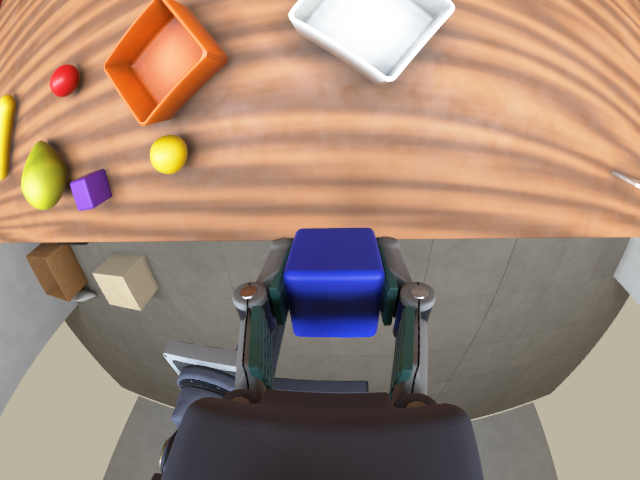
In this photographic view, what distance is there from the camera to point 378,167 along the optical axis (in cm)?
25.0

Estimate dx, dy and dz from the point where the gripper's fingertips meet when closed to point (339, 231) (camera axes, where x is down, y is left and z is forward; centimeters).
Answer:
(-2.0, -0.3, 0.3)

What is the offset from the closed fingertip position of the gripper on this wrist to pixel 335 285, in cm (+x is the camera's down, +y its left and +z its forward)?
(0.4, 0.1, -2.6)

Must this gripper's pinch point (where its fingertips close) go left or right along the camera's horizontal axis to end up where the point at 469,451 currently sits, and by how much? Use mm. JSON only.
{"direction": "right", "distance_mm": 23}

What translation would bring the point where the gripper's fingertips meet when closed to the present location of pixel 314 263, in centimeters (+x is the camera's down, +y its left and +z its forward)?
(-0.5, 1.0, -2.2)

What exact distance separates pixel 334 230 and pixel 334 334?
5.6 centimetres

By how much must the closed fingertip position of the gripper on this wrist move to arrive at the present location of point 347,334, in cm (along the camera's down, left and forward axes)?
(3.3, -0.6, -1.0)

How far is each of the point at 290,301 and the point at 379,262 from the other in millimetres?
45

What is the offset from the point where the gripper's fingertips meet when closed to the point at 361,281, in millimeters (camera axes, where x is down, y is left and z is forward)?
(2, -10, -28)

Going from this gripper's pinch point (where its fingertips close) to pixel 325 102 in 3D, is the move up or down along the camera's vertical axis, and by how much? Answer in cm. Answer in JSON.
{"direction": "up", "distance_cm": 14.7}

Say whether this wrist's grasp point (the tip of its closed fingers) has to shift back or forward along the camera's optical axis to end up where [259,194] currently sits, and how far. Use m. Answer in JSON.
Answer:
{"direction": "forward", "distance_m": 0.139}

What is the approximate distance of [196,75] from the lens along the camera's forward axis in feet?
0.586

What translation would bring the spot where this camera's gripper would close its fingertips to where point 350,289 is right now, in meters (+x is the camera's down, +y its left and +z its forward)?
(0.006, -0.005, -0.026)

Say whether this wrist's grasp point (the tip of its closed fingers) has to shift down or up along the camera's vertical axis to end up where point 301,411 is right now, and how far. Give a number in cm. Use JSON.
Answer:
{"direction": "down", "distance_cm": 2.3}

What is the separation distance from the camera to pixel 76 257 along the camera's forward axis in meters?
1.613

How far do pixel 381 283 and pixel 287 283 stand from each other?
1.62 inches

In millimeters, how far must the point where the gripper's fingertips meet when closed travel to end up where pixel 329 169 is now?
149

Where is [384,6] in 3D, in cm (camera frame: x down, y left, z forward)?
(-21.7, -6.0, 16.2)

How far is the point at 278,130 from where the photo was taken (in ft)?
0.779

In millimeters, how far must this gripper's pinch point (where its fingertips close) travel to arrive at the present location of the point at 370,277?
32
